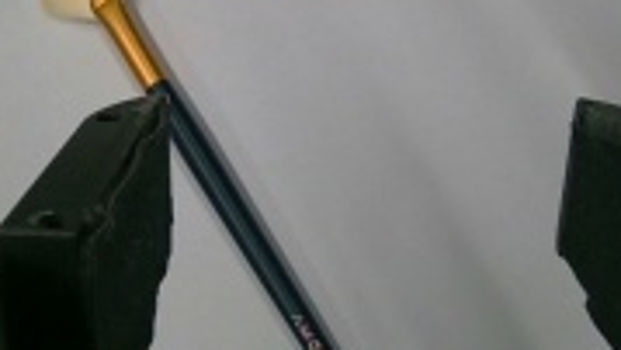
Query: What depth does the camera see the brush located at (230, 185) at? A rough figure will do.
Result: 19 centimetres
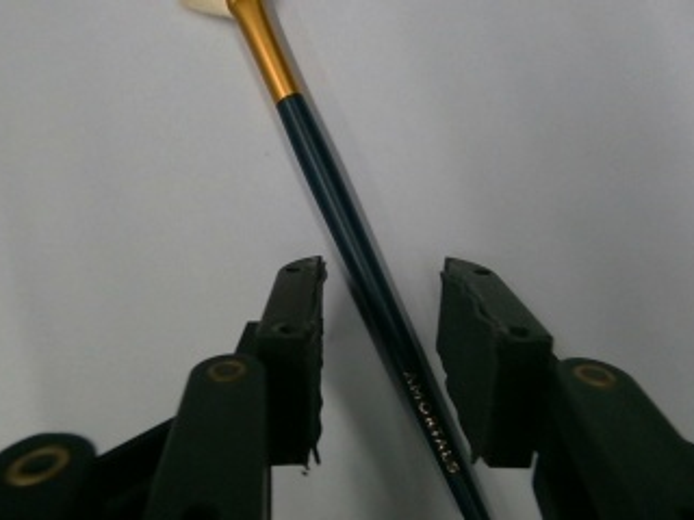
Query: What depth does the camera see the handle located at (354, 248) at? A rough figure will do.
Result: 11 centimetres
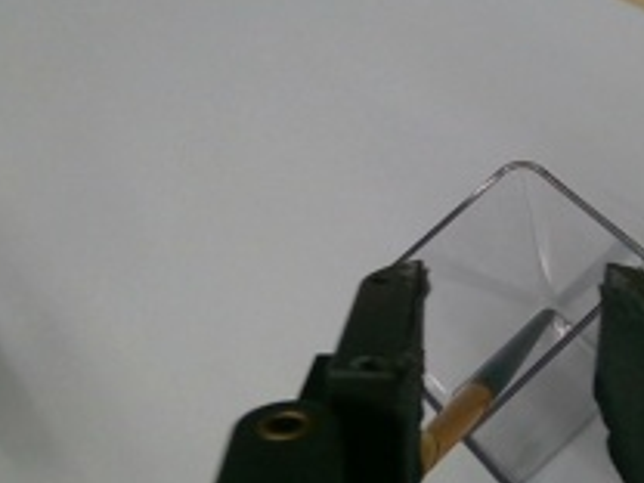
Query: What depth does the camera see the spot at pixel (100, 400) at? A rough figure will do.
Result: 31 centimetres
